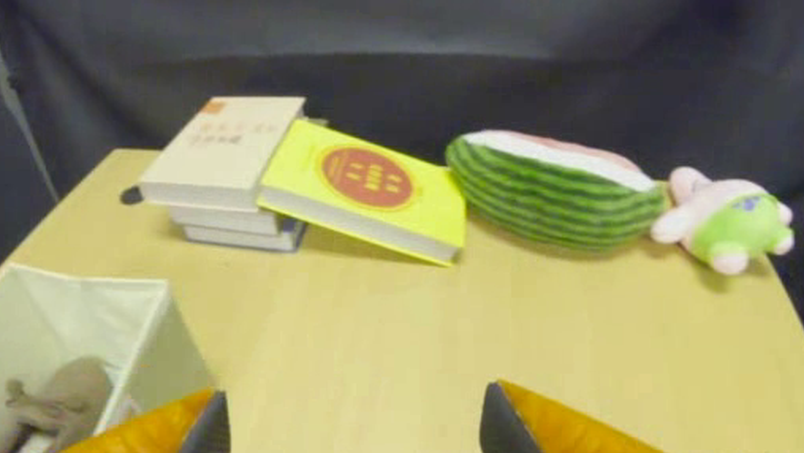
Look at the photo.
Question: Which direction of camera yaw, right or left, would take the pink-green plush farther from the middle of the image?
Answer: Left.

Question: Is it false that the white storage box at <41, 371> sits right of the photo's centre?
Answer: Yes.

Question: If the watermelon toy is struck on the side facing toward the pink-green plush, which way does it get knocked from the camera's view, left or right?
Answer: Left.

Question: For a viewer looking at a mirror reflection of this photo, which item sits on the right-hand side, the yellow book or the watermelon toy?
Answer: The yellow book.

